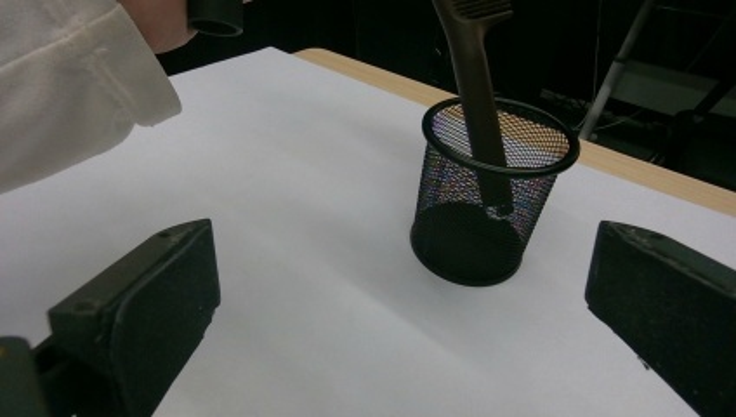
Tell me which of the cup at (473,235) and the point at (339,230) is more distant from the lens.
The point at (339,230)
Give the depth of the spatula handle at (479,86) relative to the camera. In cm, please. Roughly is fine.
21 cm
Give an estimate of the distance between the cup at (473,235) and the spatula handle at (479,86). In cm, please. Roughly is fine.
9 cm
Distance from the point at (236,315) to the point at (551,365) in cm? Roughly is fine.
19 cm
how far between the point at (219,146) and the point at (339,230)
In cm, please. Roughly is fine.
17 cm
What's the camera's distance to the point at (551,365) in cm? Roughly is fine.
21 cm
